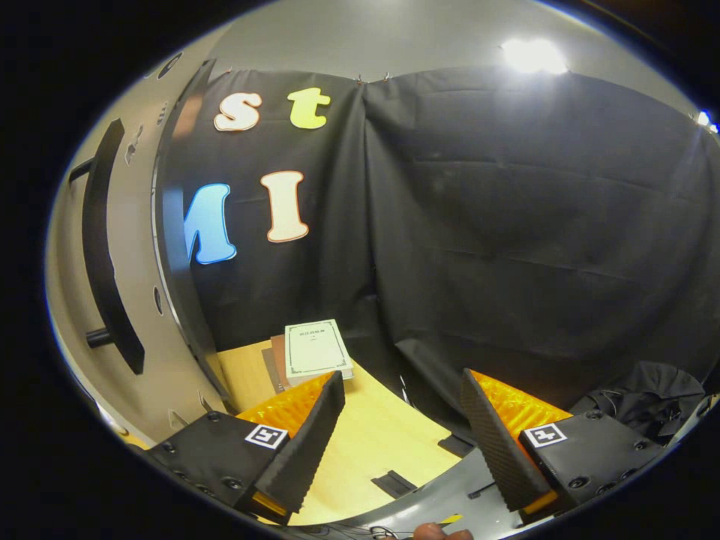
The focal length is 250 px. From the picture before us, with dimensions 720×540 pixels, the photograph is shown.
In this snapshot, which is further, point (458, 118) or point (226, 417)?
point (458, 118)

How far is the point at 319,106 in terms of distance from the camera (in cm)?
79.3

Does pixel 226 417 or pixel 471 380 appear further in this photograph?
pixel 471 380

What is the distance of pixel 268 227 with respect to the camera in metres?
0.796

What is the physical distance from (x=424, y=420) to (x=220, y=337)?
72.1 centimetres

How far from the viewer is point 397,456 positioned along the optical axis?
1.168ft

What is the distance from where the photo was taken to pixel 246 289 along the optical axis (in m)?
0.773

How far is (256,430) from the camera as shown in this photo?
68mm

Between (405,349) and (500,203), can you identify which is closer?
(500,203)

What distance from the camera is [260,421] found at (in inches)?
3.25

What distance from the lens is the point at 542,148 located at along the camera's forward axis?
0.470 meters

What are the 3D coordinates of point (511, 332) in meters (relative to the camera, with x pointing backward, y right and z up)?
(-0.664, 0.502, -0.243)

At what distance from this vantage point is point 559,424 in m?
0.049

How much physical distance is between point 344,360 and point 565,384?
814 mm

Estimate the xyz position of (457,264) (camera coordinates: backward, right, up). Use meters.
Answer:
(-0.741, 0.321, 0.022)

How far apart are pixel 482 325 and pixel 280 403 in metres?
0.792

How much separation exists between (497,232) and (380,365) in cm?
85.2
